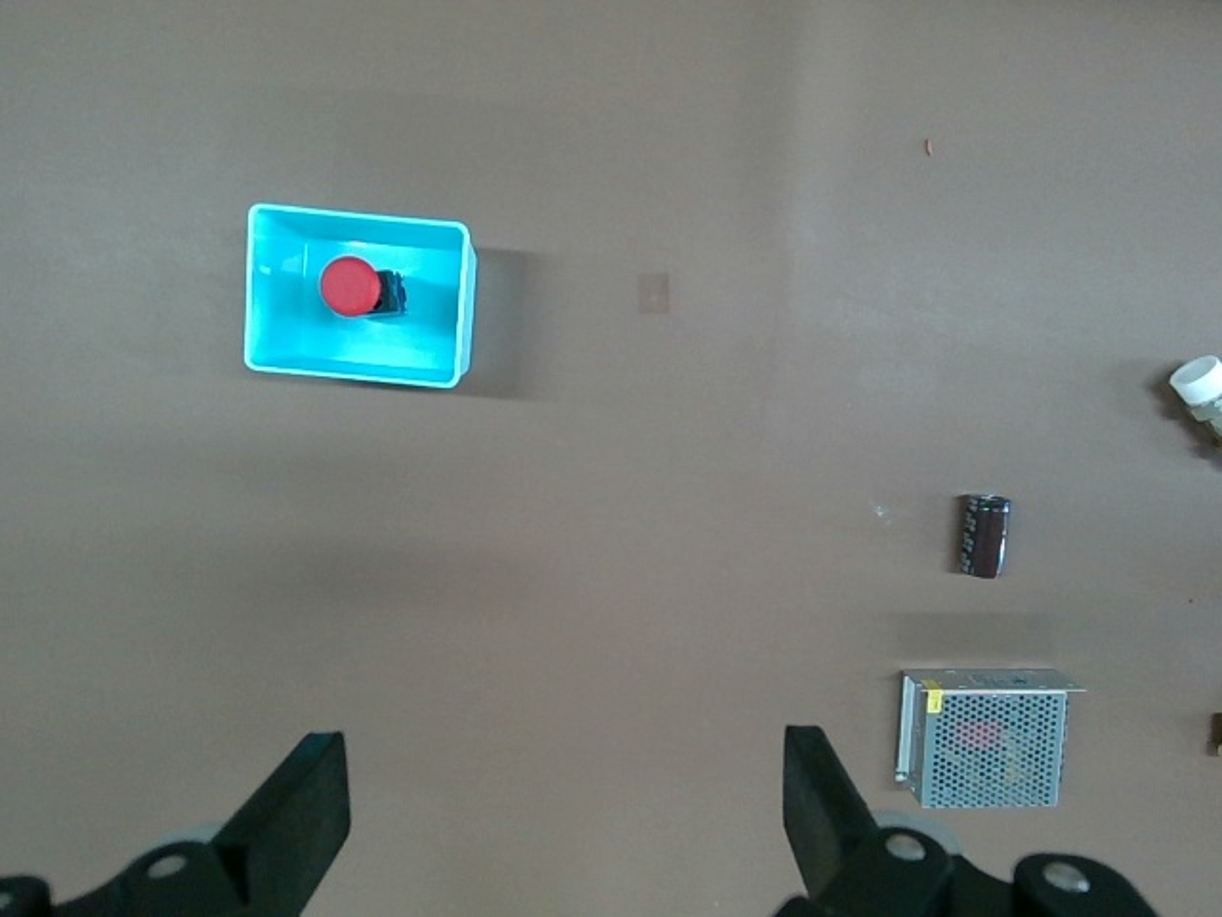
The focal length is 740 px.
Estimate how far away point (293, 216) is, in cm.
49.6
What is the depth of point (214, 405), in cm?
56.8
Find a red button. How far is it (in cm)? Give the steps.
Pixel: (350, 285)
Endpoints: (351, 256), (351, 316)
Size in the image = 316 - 256 = 60 px
True size ≈ 3.7 cm
Depth = focal length · true size / size in the image = 740 · 3.7 / 60 = 45.6 cm
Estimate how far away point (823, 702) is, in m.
0.608
